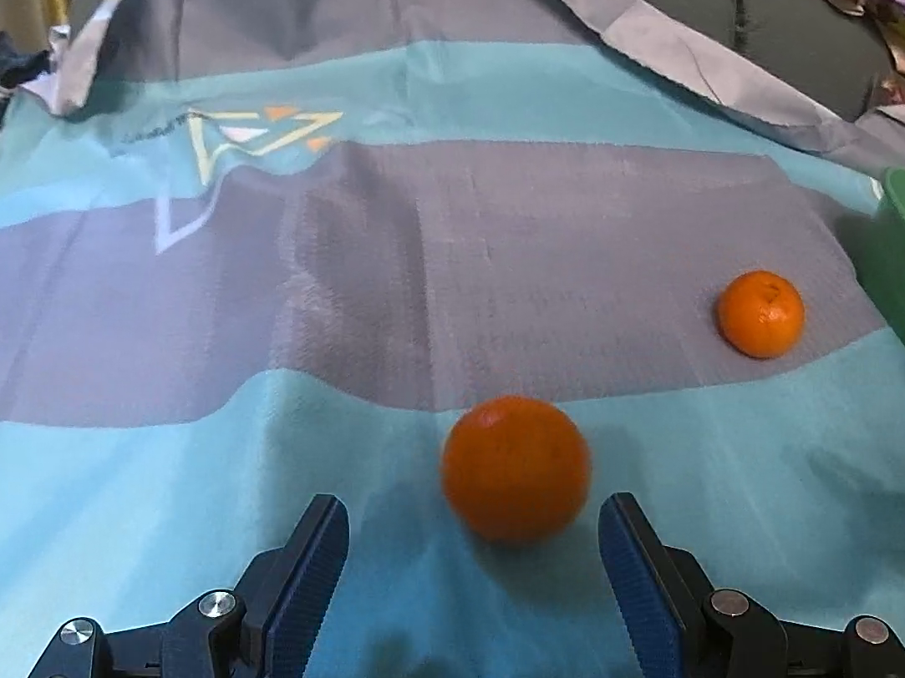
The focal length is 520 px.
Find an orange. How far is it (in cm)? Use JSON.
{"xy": [516, 469], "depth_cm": 13.9}
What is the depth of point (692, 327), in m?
0.231
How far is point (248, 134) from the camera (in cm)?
32.2
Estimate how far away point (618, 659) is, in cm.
12.9
